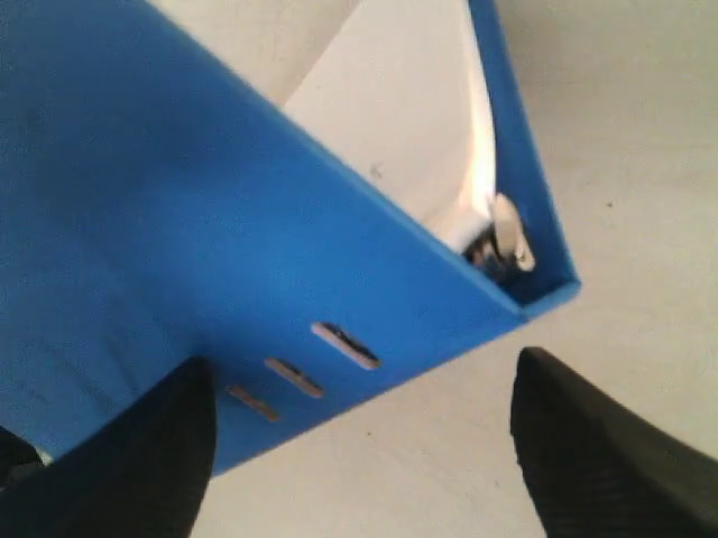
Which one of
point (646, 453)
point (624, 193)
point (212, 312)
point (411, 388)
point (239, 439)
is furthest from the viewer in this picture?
point (411, 388)

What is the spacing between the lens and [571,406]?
9.1 centimetres

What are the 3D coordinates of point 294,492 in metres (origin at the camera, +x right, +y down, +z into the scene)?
(-0.028, 0.110, 0.248)

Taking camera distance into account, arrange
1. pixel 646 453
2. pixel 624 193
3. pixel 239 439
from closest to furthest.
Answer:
pixel 646 453 < pixel 239 439 < pixel 624 193

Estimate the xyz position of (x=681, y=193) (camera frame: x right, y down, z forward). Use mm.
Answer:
(88, -14, 151)

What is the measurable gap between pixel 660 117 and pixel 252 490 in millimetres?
234

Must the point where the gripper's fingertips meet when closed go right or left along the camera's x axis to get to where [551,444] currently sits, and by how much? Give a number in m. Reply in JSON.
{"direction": "right", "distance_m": 0.033}

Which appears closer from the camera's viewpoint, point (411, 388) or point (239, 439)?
point (239, 439)

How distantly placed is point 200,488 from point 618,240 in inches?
5.06

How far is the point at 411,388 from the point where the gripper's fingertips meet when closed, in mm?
92

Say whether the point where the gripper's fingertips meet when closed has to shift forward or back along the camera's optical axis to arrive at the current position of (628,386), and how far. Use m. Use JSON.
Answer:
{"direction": "forward", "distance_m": 0.036}

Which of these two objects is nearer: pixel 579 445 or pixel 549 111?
pixel 579 445

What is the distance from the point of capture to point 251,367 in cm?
11.4

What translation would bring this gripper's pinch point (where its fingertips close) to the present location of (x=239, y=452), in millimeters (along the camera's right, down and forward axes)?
(-30, 16, 13)

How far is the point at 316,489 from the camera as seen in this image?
0.24 metres

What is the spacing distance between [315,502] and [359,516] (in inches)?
1.02

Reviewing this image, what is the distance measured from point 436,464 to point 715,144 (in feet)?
0.44

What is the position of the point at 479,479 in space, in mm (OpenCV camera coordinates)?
(41, 78, 186)

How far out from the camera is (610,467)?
0.254 feet

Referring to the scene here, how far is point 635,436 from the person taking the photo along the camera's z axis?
0.267 feet

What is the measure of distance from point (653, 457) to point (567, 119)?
4.87 inches

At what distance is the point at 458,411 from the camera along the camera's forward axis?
19.4 centimetres

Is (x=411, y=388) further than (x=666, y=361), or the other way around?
(x=411, y=388)

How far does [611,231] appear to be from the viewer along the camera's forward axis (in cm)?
16.3

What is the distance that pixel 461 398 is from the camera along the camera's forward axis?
0.633ft

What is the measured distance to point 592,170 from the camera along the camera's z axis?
6.62 inches

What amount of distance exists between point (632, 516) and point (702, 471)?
0.01 m
